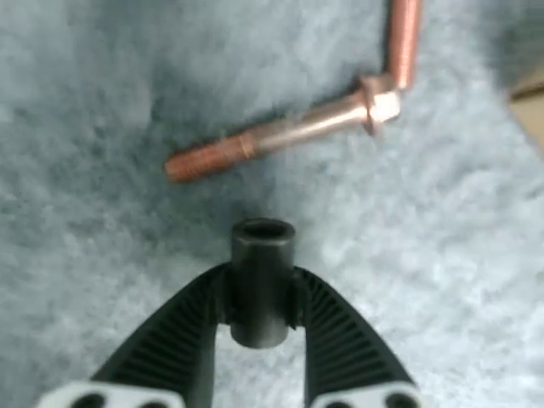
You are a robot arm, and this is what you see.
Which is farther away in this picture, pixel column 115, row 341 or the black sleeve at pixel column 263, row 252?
pixel column 115, row 341
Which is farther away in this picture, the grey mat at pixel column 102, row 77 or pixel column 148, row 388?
the grey mat at pixel column 102, row 77
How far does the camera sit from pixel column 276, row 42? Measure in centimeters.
roughly 12 cm
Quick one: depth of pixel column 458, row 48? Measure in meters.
roughly 0.12 m
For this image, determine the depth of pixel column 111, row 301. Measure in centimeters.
roughly 13 cm
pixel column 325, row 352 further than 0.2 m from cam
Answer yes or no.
no
